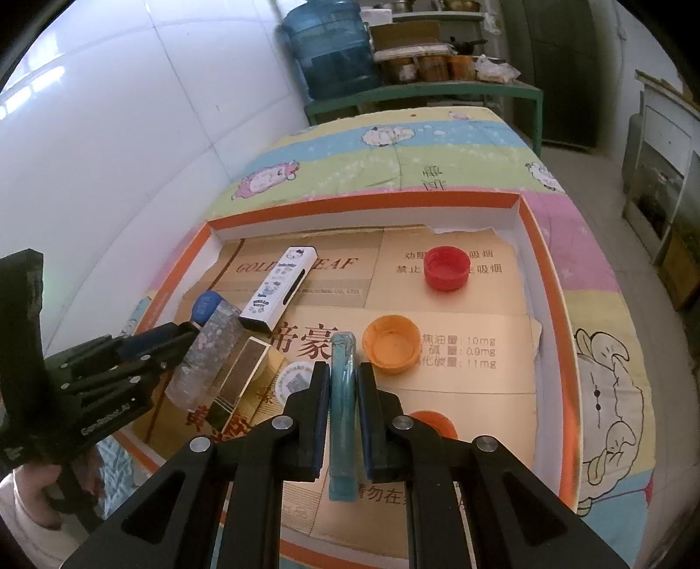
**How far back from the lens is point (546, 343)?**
From the lens, point (546, 343) is about 11.4 cm away.

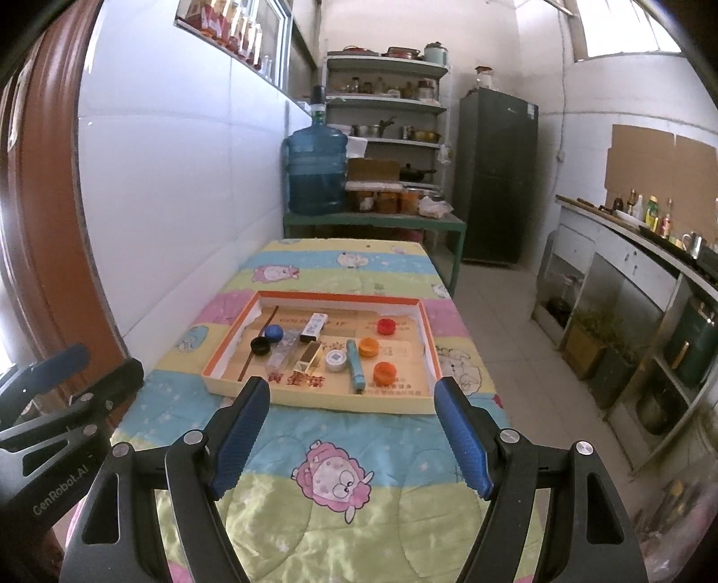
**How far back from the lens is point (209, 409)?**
From the lens, point (209, 409) is about 29.3 cm away.

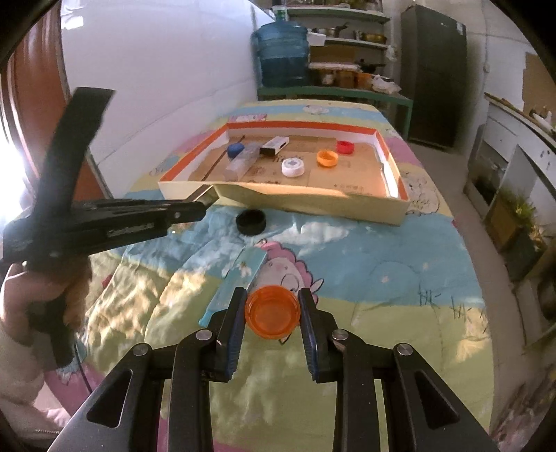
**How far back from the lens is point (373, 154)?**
From the lens, point (373, 154) is about 30.6 cm away.

